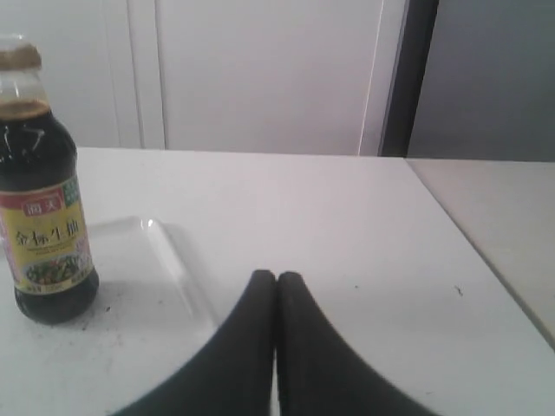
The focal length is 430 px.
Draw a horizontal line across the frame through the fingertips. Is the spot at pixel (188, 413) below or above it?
The spot at pixel (188, 413) appears below the fingertips in the frame.
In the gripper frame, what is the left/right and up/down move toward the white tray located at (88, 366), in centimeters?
The alignment correction needed for the white tray located at (88, 366) in the gripper's own frame is 14.5 centimeters to the left and 17.6 centimeters down.
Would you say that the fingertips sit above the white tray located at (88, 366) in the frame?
Yes.
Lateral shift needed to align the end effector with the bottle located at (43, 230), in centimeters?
17.8 centimeters to the left to line up with the bottle located at (43, 230).
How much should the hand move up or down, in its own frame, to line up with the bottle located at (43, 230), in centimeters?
The up/down move of the end effector in its own frame that lines it up with the bottle located at (43, 230) is 7.5 centimeters down.
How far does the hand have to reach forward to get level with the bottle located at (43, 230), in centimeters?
20.4 centimeters.
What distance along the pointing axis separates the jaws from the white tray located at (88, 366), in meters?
Roughly 0.169 meters ahead of the tips.
